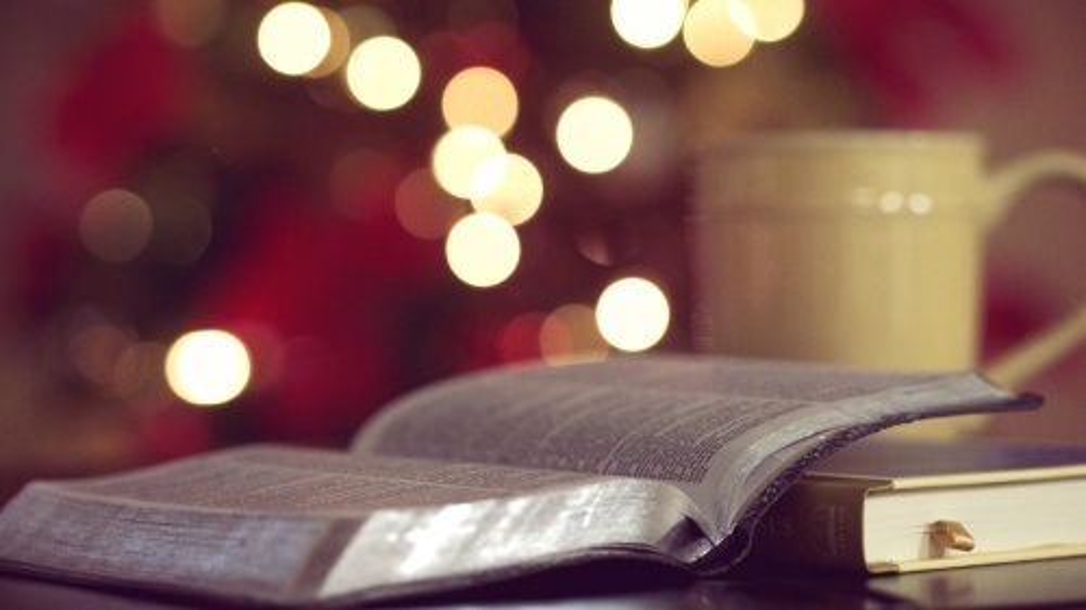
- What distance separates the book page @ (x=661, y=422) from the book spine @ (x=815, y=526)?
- 5.7 centimetres
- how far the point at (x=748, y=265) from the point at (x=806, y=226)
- 2.8 centimetres
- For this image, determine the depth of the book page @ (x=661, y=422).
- 66.1 centimetres
